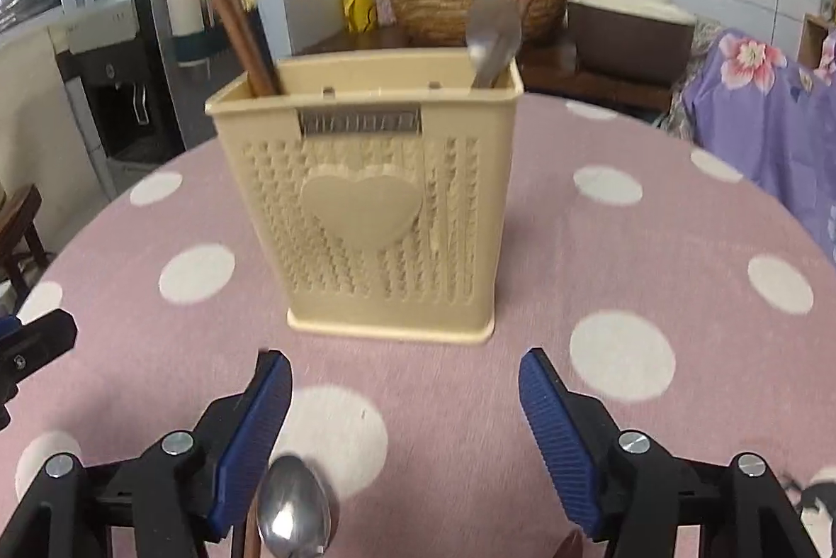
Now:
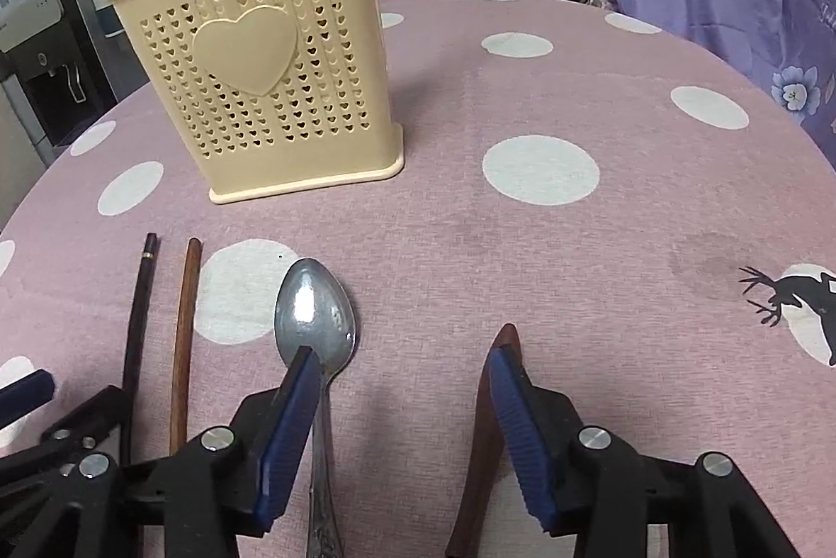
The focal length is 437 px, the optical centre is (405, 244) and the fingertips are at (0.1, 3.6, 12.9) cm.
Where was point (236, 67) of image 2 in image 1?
[348, 221]
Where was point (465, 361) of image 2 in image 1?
[531, 555]
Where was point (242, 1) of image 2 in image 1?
[367, 156]
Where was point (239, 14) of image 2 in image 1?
[362, 168]
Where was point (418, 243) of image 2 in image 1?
[501, 429]
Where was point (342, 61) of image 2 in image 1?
[462, 236]
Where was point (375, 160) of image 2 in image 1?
[469, 326]
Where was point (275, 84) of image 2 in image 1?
[386, 243]
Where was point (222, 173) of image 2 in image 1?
[307, 306]
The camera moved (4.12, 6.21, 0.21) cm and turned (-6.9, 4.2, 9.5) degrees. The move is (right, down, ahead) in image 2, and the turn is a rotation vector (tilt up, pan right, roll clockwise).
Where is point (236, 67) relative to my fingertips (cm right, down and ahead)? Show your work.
In image 1: (348, 221)
Lens distortion: too large to triangulate
Depth ~ 20.2 cm
Right of the camera ~ -8.8 cm
Down from the camera ~ -9.2 cm
From the fingertips = (right, down, depth) - fingertips = (-8.8, -9.2, 20.2) - (0.1, 3.6, 12.9) = (-8.9, -12.8, 7.3) cm
Between the fingers? no
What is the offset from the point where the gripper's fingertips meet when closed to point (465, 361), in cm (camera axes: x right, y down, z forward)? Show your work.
In image 1: (531, 555)
Lens distortion: too large to triangulate
Depth ~ 17.3 cm
Right of the camera ~ 2.5 cm
Down from the camera ~ 4.8 cm
From the fingertips = (right, down, depth) - fingertips = (2.5, 4.8, 17.3) - (0.1, 3.6, 12.9) = (2.4, 1.2, 4.4) cm
Between the fingers? no
